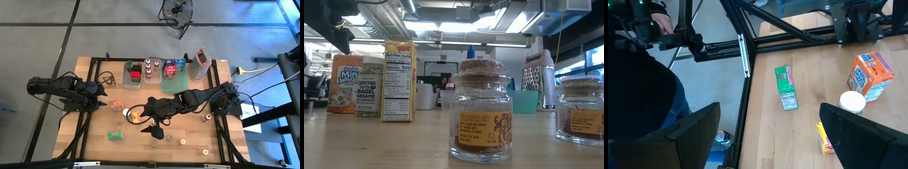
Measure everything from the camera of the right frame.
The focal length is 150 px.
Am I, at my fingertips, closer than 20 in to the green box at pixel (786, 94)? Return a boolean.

true

